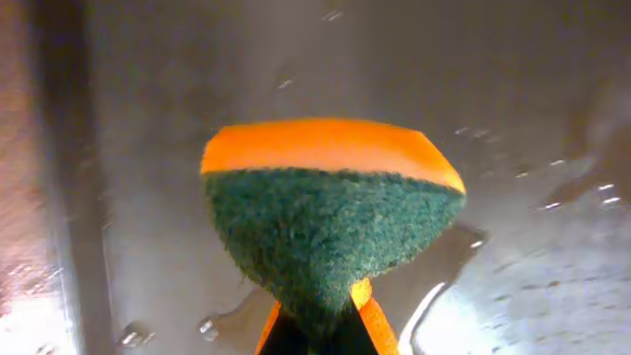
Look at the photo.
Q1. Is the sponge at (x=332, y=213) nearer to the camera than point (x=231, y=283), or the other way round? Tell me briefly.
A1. The sponge at (x=332, y=213) is in front.

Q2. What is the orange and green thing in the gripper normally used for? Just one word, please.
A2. Cleaning

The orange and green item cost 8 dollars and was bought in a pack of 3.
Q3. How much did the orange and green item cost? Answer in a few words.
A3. 8 dollars

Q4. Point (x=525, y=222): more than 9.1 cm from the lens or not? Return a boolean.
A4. true

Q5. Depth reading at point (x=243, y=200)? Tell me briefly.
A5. That's 6.7 cm.

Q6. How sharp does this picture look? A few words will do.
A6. Rather soft and blurry

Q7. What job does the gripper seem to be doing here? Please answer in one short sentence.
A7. It seems to be wiping a wet surface with a sponge.

